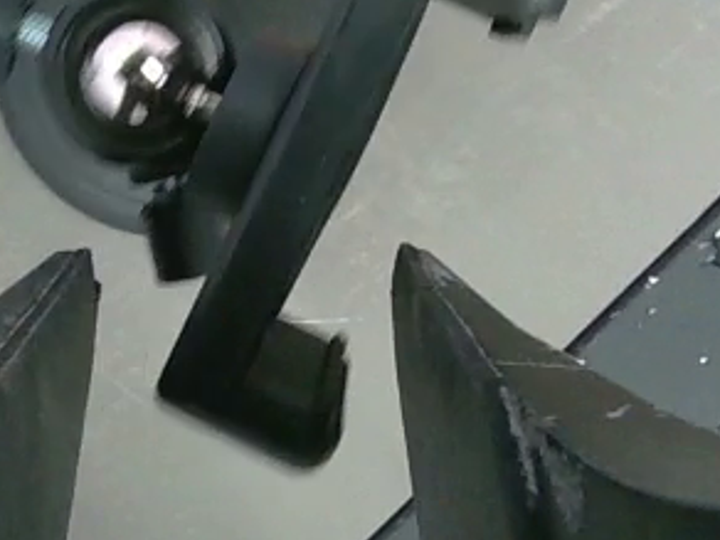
1. how far apart the spot at <469, 314> and the spot at <440, 425>
Report lengths in mm. No need to be exact.
14
2. Work out how far the spot at <316, 415> is from the camera's viewpoint. Report lengths in mm. No need to be exact.
129
3. The spot at <450, 499> is less than 160 mm from camera, true? True or false?
true
4. Which sits in front relative to the camera, the spot at <440, 425> or the spot at <336, 390>?
spot at <440, 425>
5. how about the spot at <348, 126>, is it farther than 300 mm from the camera
True or false?
false
6. Along the viewing direction, how far away is the spot at <469, 314> in mm? No need to be exact.
116
